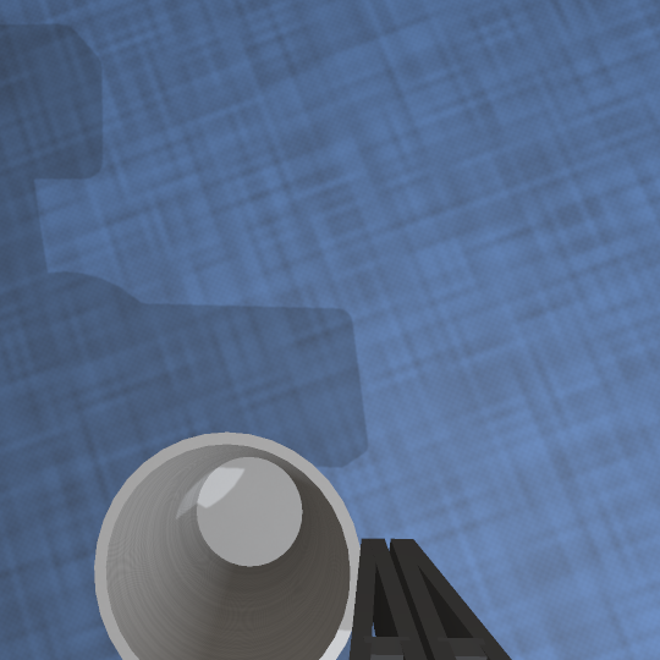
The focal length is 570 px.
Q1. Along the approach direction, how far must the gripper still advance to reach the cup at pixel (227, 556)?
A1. 93 millimetres

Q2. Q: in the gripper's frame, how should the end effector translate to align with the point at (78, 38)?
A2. 103 millimetres left; 102 millimetres up

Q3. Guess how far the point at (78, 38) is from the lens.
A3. 254 millimetres

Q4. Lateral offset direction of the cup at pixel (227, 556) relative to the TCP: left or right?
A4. Left

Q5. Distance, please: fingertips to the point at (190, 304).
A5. 153 millimetres

